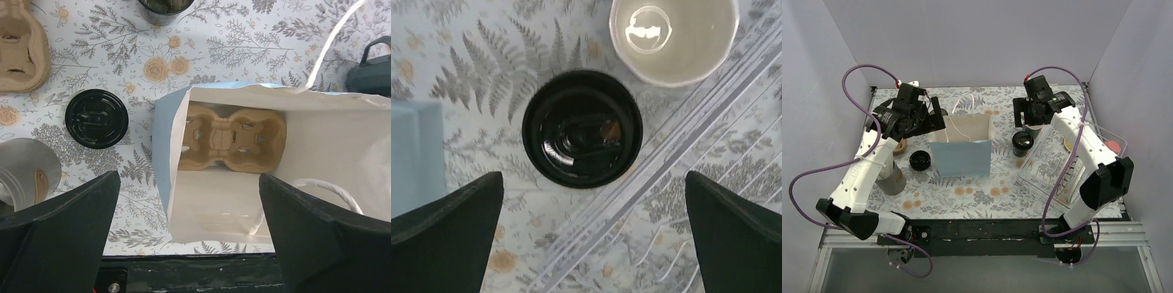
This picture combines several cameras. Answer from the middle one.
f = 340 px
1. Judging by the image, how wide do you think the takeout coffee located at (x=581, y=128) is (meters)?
0.086 m
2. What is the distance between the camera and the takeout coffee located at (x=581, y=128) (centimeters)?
24.0 cm
